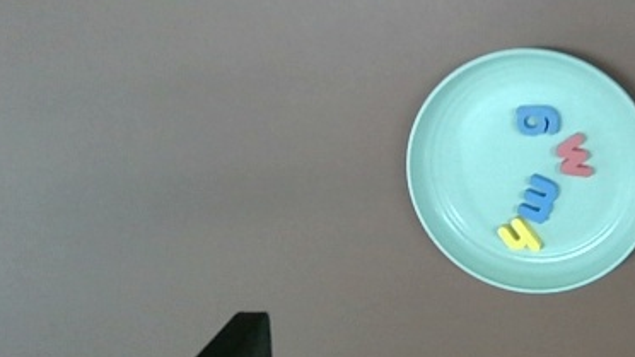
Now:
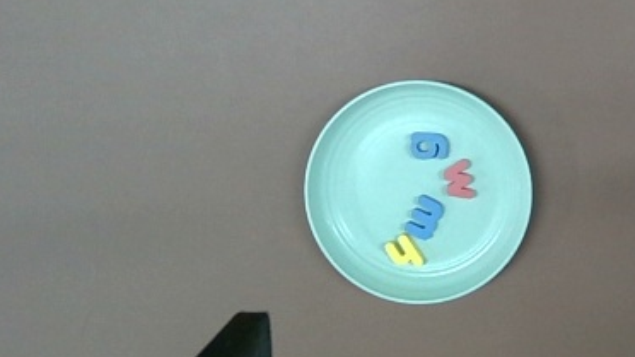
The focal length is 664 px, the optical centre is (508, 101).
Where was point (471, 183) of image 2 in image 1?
[588, 160]
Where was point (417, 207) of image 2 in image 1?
[529, 188]
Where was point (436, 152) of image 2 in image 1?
[545, 127]
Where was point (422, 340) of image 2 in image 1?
[545, 328]
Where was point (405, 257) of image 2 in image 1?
[520, 241]
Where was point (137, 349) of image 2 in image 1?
hidden
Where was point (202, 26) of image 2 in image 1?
[289, 5]
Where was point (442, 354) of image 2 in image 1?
[568, 342]
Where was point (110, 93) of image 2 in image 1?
[210, 81]
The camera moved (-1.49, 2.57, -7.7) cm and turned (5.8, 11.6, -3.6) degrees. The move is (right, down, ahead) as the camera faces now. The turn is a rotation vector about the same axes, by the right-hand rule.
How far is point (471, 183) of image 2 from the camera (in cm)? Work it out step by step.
Same point in image 1: (588, 160)
Lens distortion: small
Without the rotation = (588, 160) rotated by (-5.8, -11.6, 3.6) degrees = (447, 229)
Disparity in y = 229 - 183 = 46 px
Pixels from centre = 229 - 101 = 128 px
Depth = (focal length * move down - pixels from centre * move ahead) / disparity = (664 * 2.57 - 128 * (-7.7)) / 46 = (1706.48 - (-985.6)) / 46 = 2692.08 / 46 = 58.5 cm
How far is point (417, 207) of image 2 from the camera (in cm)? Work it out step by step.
Same point in image 1: (529, 188)
Lens distortion: small
Without the rotation = (529, 188) rotated by (-5.8, -11.6, 3.6) degrees = (385, 256)
Disparity in y = 256 - 207 = 49 px
Pixels from centre = 256 - 101 = 155 px
Depth = (focal length * move down - pixels from centre * move ahead) / disparity = (664 * 2.57 - 155 * (-7.7)) / 49 = (1706.48 - (-1193.5)) / 49 = 2899.98 / 49 = 59.2 cm
